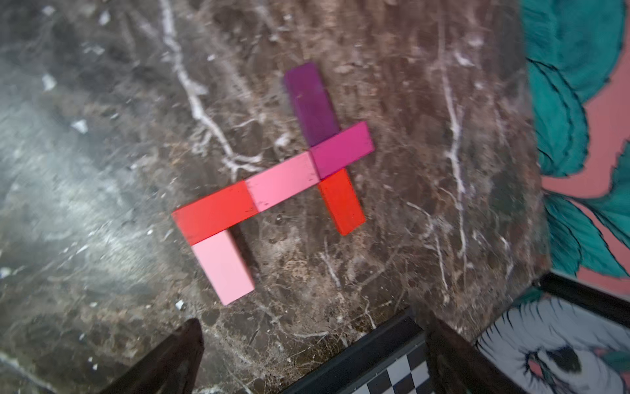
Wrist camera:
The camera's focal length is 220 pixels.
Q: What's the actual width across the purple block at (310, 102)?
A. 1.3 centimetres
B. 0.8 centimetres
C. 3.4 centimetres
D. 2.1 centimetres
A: C
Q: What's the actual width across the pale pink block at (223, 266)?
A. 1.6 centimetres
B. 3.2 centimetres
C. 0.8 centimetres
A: B
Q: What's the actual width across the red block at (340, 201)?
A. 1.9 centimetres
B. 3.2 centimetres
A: B
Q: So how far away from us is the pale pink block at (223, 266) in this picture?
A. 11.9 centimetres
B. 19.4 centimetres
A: B
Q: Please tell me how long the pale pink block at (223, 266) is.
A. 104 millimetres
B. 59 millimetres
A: B
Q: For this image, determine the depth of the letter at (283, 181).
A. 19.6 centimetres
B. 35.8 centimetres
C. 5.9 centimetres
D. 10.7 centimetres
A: A
